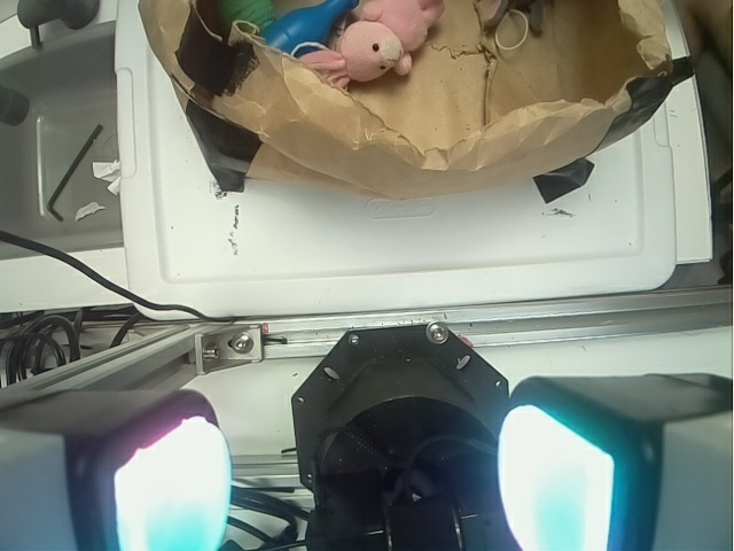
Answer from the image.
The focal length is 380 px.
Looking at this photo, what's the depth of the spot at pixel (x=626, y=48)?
16.9 cm
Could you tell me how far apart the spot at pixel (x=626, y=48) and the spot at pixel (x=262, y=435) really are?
33.9 cm
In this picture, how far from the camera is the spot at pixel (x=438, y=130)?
28.3 cm
